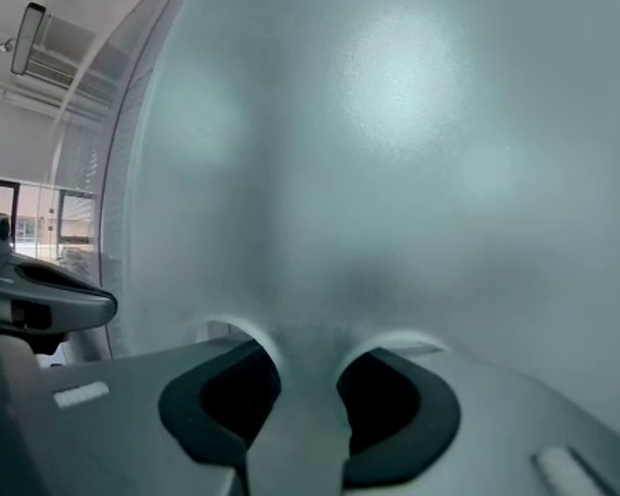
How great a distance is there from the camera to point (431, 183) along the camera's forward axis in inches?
6.22

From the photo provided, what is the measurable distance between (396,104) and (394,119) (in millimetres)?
17

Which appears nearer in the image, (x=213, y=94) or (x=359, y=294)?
(x=359, y=294)

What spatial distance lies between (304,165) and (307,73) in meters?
0.110

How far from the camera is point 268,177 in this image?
0.201 m

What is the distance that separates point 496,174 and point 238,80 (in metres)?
0.304

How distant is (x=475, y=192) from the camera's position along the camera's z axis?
14.5cm

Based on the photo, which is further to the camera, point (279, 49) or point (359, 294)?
point (279, 49)

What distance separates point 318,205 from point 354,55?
6.72 inches

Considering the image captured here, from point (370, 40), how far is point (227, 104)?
18.6 cm

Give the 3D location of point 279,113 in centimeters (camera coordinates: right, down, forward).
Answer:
(-3.4, -14.3, 19.5)

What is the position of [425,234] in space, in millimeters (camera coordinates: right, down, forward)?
(99, -11, 163)

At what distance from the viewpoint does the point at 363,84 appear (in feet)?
0.548

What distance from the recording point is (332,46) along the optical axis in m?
0.172

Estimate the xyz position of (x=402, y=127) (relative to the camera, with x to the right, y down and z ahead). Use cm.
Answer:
(8.5, -10.9, 16.2)

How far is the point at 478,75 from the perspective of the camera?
0.419 ft

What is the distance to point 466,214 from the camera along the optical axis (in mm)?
150

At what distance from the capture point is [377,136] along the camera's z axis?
0.169 m

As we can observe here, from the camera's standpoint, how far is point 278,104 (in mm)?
195
